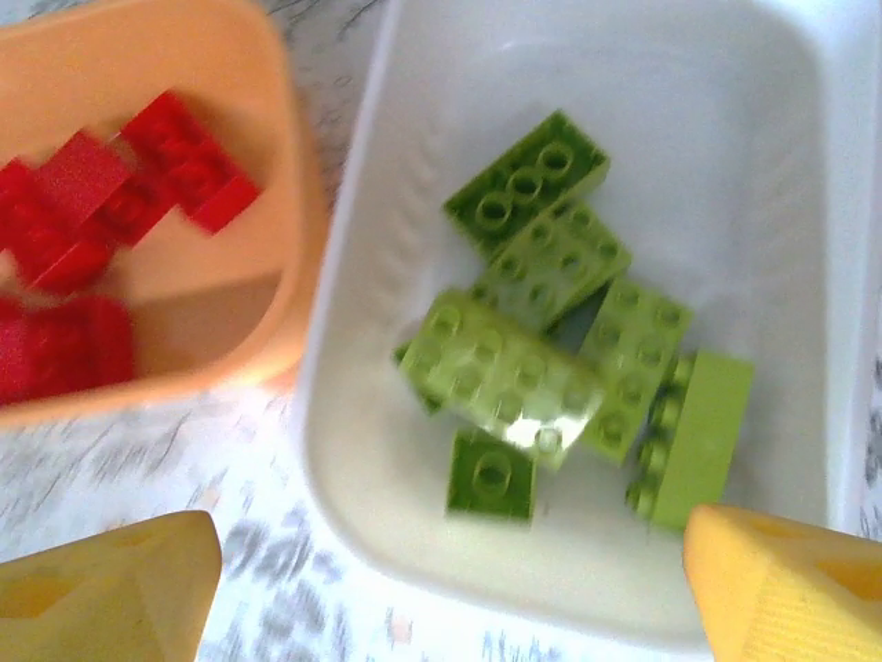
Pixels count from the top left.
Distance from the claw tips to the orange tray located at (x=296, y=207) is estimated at 130 mm.
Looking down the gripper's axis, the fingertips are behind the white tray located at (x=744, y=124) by 172 mm.
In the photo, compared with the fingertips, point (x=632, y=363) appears higher.
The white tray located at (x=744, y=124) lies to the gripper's right.
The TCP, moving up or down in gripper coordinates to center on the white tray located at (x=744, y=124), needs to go 55 mm up.
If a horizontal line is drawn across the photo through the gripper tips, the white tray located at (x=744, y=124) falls above it.
